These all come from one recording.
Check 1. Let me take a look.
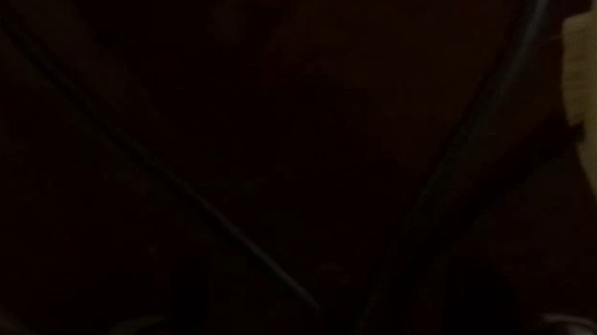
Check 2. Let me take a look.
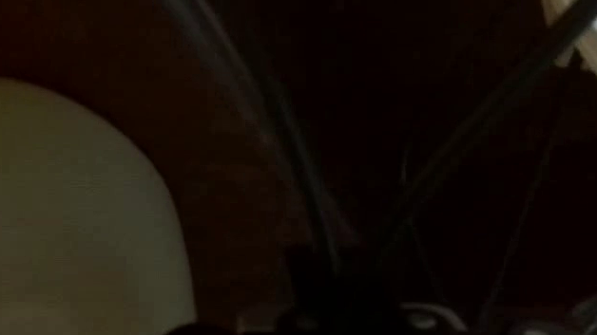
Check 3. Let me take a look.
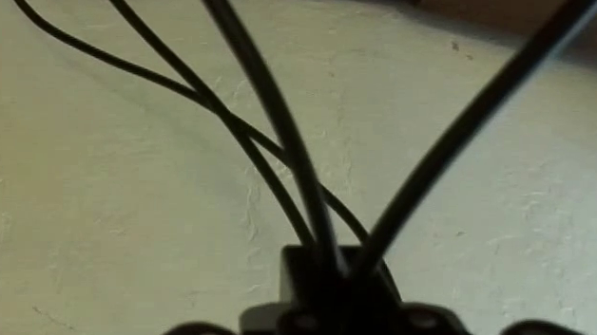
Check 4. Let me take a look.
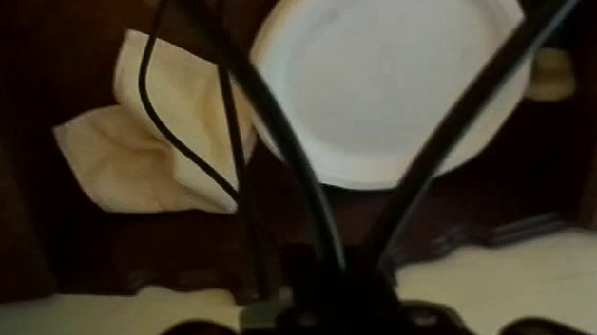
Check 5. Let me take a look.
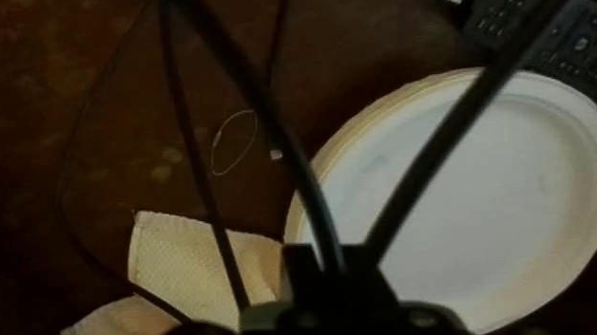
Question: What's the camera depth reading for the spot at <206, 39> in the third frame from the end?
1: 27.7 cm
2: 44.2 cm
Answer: 2

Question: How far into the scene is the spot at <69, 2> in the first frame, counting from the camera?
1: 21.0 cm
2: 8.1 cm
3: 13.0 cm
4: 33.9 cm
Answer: 1

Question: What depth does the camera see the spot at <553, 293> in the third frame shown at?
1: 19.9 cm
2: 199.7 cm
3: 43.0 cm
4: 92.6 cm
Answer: 3

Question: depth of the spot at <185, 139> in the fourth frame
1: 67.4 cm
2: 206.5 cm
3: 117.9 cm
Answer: 1

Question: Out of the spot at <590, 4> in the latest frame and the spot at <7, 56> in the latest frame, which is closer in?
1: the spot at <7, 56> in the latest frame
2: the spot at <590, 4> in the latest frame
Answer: 1

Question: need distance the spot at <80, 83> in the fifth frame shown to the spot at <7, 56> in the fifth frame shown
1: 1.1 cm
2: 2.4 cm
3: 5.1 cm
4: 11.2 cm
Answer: 3

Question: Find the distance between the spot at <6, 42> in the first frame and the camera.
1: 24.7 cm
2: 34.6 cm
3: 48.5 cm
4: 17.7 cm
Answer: 4

